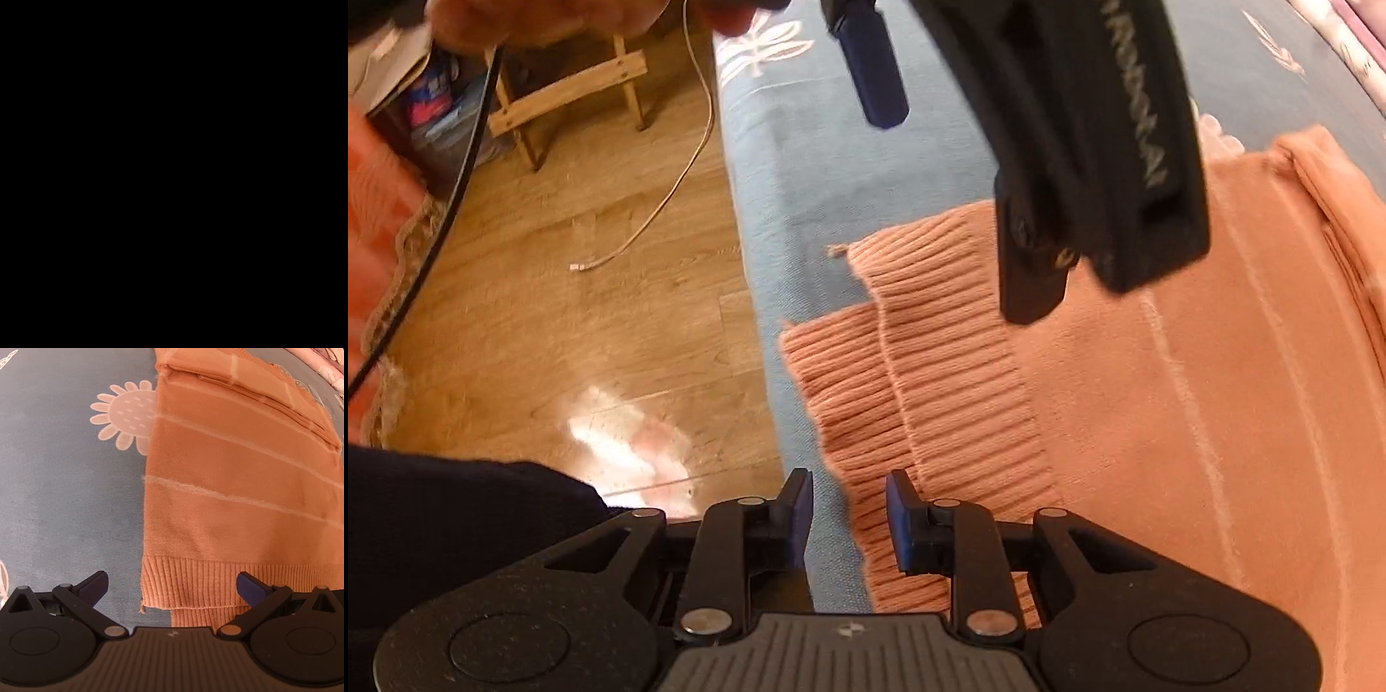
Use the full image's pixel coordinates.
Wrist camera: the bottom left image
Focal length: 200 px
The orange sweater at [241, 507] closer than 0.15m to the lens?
No
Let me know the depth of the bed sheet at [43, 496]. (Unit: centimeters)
18.6cm
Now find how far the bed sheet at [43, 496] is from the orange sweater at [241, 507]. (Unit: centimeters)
23.5cm
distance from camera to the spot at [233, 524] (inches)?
8.9in
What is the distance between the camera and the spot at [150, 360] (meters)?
0.266m
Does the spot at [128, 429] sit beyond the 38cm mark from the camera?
No
